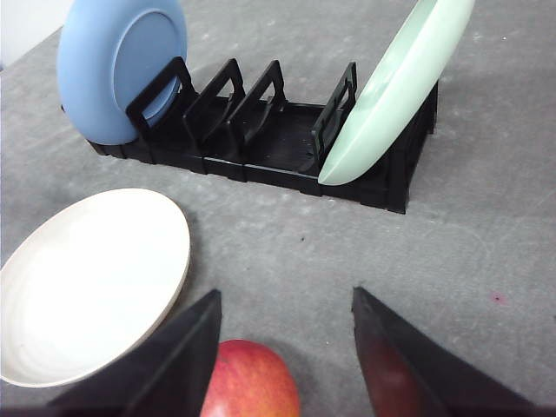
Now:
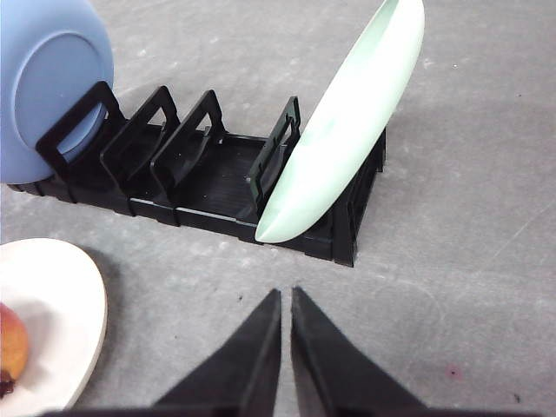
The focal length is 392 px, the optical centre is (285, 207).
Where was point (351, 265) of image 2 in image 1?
[403, 212]
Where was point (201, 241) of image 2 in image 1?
[266, 193]
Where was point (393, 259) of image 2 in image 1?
[443, 207]
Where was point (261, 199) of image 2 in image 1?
[323, 151]
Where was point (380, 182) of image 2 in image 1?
[430, 142]
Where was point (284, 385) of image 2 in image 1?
[343, 306]
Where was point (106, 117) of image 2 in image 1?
[179, 90]
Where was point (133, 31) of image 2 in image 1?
[196, 18]
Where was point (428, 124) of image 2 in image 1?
[478, 91]
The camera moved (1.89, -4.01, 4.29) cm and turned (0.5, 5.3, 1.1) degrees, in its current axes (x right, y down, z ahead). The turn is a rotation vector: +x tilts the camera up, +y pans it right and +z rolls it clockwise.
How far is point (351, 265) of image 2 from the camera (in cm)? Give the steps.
In image 1: (403, 212)
Lens distortion: small
With the camera's turn undone = (403, 212) rotated by (-0.5, -5.3, -1.1) degrees = (365, 213)
Parallax in y = 213 - 265 = -52 px
Pixels from centre = 213 - 207 = 6 px
Depth = (focal length · move down - pixels from centre · move ahead) / parallax = (392 · (-4.01) - 6 · 4.29) / (-52) = (-1571.92 - 25.74) / (-52) = -1597.66 / (-52) = 30.7 cm
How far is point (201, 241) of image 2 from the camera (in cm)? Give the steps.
In image 1: (266, 193)
Lens distortion: small
With the camera's turn undone = (266, 193) rotated by (-0.5, -5.3, -1.1) degrees = (229, 197)
Parallax in y = 197 - 241 = -44 px
Pixels from centre = 197 - 207 = -10 px
Depth = (focal length · move down - pixels from centre · move ahead) / parallax = (392 · (-4.01) - (-10) · 4.29) / (-44) = (-1571.92 - (-42.9)) / (-44) = -1529.02 / (-44) = 34.8 cm
